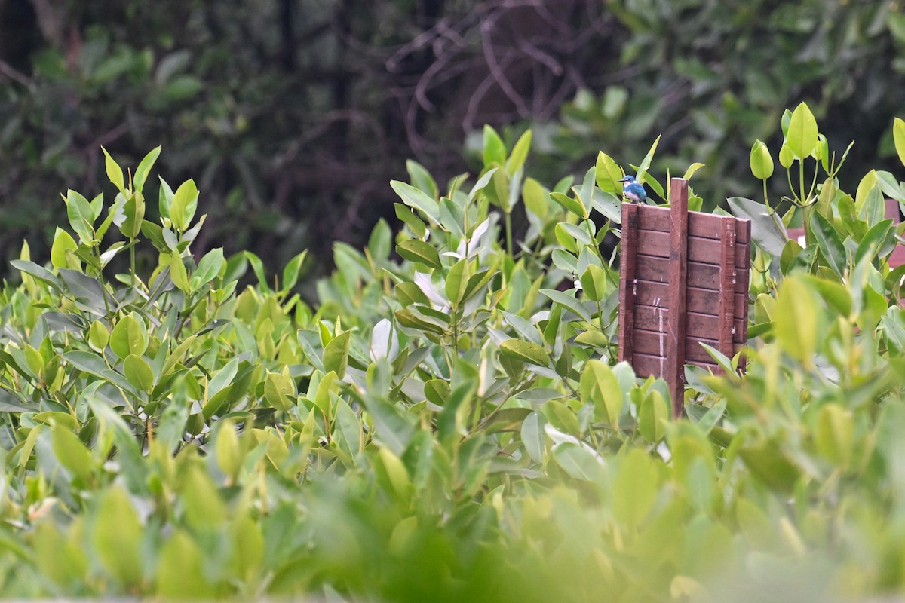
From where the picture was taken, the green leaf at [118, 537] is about 2.12 m away.
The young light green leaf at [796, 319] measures 0.07 m across.
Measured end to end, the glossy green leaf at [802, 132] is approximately 0.11 m.
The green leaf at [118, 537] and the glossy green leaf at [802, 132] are 1.61 m apart.
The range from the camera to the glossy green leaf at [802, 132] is 2.99 m.
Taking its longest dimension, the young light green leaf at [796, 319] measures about 0.14 m.
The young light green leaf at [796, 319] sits 2.26 m from the camera.
